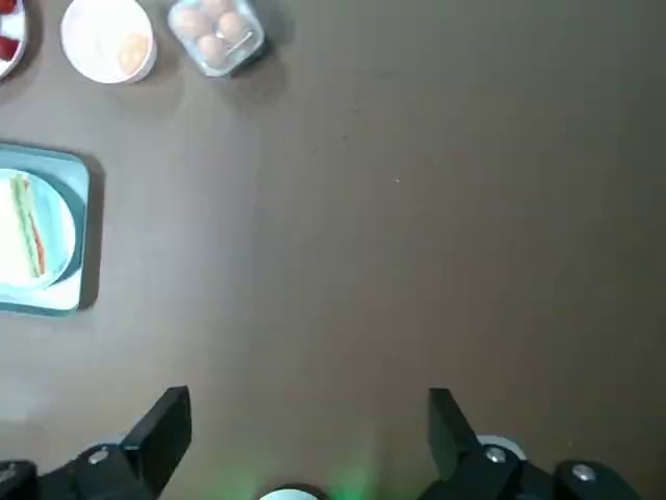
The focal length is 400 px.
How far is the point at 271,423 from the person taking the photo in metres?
0.660

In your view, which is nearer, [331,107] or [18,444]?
[331,107]

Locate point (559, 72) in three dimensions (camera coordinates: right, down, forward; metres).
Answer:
(0.335, -0.267, 0.595)

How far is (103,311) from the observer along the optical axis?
63.0 centimetres

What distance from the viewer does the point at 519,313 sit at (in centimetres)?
64.2

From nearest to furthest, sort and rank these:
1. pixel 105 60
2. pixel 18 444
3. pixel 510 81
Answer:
1. pixel 105 60
2. pixel 510 81
3. pixel 18 444

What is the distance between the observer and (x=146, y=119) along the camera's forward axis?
0.593 metres

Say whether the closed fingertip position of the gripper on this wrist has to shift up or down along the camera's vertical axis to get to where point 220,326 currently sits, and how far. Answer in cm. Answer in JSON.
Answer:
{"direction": "down", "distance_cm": 6.4}

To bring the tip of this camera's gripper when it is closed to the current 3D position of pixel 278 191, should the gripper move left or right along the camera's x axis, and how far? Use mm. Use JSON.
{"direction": "left", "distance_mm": 76}

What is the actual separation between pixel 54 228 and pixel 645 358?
0.950 metres

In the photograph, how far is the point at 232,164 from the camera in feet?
1.982

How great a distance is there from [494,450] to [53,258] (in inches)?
26.62

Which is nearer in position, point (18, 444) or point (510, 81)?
point (510, 81)

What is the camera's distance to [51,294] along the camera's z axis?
615 mm

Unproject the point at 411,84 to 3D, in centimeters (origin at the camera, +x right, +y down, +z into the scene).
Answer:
(11.4, -24.7, 59.4)

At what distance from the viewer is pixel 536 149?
0.609 metres

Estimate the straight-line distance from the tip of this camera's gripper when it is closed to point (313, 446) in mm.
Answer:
578

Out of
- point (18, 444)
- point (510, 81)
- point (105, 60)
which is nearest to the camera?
point (105, 60)

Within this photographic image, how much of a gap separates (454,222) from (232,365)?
0.417 metres

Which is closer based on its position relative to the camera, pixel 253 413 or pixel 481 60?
pixel 481 60

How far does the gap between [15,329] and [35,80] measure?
0.381m

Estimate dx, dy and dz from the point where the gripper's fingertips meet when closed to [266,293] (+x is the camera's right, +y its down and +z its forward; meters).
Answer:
(-0.097, 0.010, 0.476)

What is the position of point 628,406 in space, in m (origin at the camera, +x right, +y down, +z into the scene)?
(0.489, 0.258, 0.666)

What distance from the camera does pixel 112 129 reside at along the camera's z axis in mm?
594

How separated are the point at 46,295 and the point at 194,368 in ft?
0.823

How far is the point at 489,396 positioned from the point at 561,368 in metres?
0.126

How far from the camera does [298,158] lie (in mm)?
605
